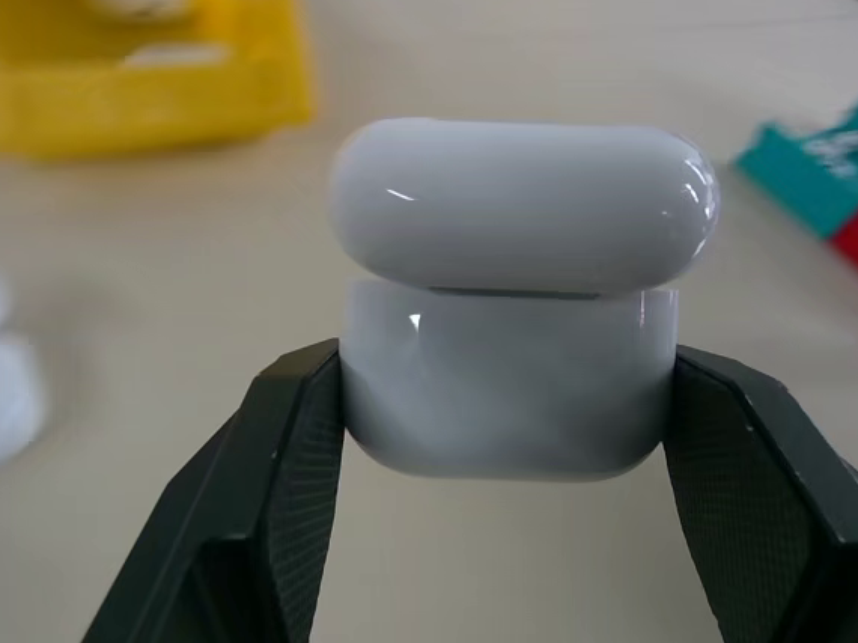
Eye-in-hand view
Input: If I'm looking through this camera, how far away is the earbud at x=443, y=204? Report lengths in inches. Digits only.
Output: 2.9
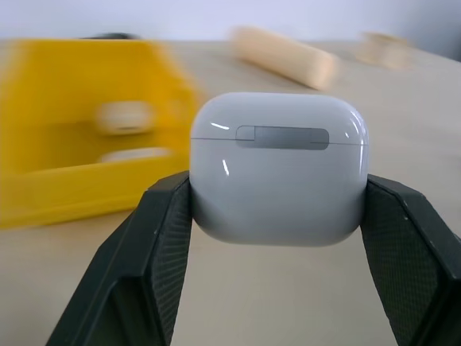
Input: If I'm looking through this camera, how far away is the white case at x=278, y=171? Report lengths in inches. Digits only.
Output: 3.4
